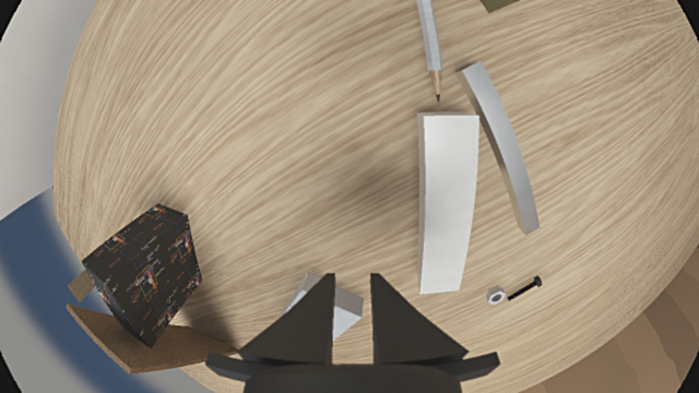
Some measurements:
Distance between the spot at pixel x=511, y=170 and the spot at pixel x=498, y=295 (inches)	5.1
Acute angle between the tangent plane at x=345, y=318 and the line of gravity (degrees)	89
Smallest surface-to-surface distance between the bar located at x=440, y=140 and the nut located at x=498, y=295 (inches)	2.0
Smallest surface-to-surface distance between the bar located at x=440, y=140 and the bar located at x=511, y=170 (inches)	0.3
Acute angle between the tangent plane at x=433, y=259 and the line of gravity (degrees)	90
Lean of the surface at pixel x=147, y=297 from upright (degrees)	0
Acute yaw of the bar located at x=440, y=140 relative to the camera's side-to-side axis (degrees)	83
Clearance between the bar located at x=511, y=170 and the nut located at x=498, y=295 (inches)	2.5
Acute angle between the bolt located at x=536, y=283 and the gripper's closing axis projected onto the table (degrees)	37
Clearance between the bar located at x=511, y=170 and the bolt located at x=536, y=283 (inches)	2.7
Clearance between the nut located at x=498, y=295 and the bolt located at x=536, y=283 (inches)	0.3
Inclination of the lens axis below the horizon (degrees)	65
